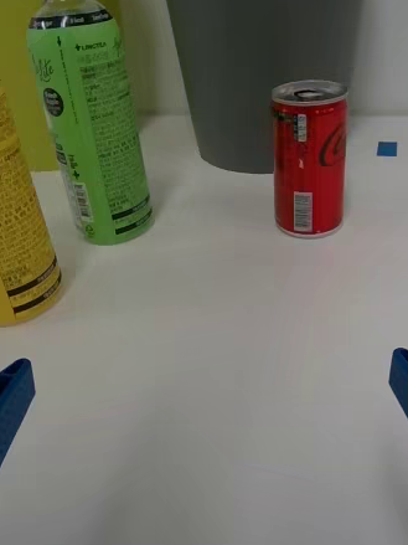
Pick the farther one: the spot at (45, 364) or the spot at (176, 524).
the spot at (45, 364)

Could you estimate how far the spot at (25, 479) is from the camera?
9.1 inches

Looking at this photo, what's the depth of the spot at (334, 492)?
8.3 inches

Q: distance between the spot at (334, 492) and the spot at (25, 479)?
5.4 inches

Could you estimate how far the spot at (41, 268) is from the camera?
12.2 inches

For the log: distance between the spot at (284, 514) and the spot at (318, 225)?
8.2 inches

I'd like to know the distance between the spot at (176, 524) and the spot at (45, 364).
4.9 inches

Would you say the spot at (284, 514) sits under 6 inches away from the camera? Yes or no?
no

